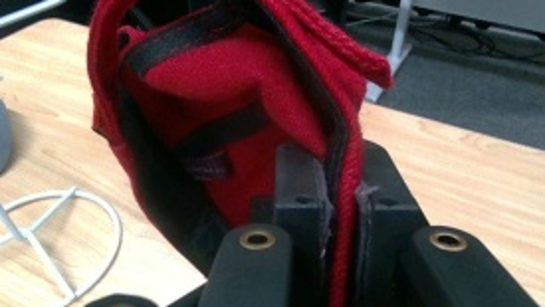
I want to know how far the spot at x=413, y=62 is from the camera. [millimetres] No need to be exact.
Roughly 1795 mm from the viewpoint.
distance from camera to the spot at x=363, y=290? [millimetres] No need to be exact.
The depth is 82 mm.
Estimate the camera's range to the spot at x=448, y=171. [millimetres] No need to be exact.
450 mm.
Work out how far the spot at x=54, y=96 is from the camera's viewpoint. [millimetres] No need to be exact.
Looks like 560 mm.
How far would I have to move to get from the spot at x=413, y=62 to the spot at x=478, y=10 in a straight line? [millimetres] No need to be exact.
approx 323 mm
Depth check: which is nearer the camera, the spot at x=478, y=10 or the spot at x=240, y=246?
Closer: the spot at x=240, y=246
